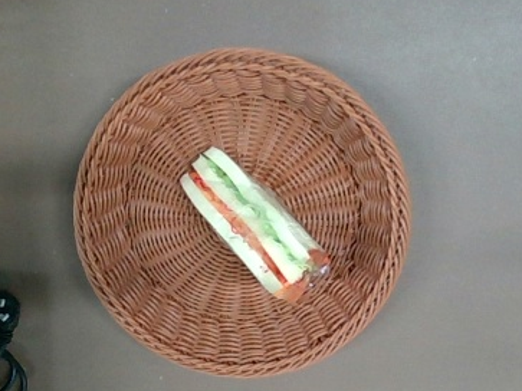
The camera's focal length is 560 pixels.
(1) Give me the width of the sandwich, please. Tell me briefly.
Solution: Just about 5.4 cm.
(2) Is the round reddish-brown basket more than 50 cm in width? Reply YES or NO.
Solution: NO
